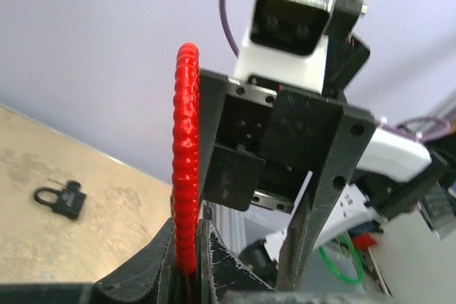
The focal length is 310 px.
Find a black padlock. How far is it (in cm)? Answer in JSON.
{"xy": [60, 199], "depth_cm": 56.5}
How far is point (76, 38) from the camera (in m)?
0.643
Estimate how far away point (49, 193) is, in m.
0.584
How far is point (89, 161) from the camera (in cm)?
70.7
